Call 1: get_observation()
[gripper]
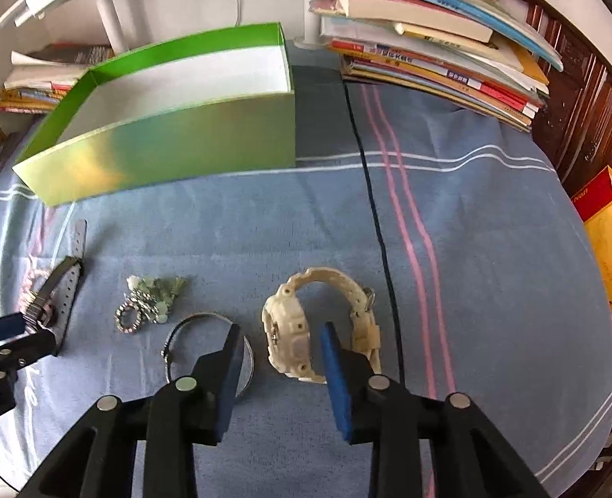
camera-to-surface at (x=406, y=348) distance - 0.155 meters.
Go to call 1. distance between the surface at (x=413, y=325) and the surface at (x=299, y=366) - 0.081 meters.
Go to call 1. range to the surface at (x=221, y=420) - 0.064 meters.
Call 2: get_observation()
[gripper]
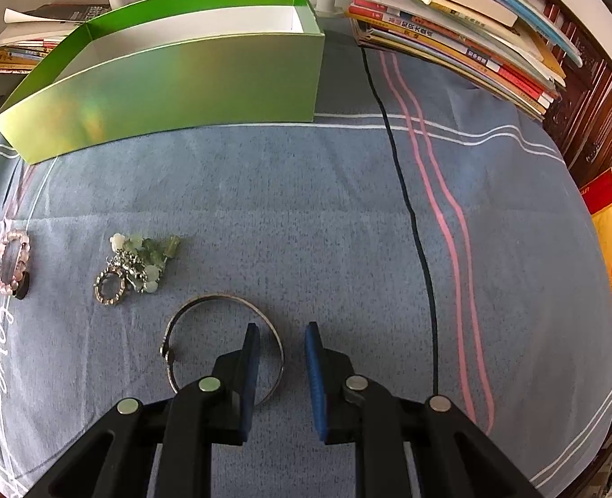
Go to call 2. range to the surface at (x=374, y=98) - 0.209 meters.
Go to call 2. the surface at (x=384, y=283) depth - 0.142 meters.
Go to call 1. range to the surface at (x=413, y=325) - 0.162 meters.
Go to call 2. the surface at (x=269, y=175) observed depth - 0.164 meters.
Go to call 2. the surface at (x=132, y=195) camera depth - 0.150 meters.
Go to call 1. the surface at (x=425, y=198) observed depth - 0.211 meters.
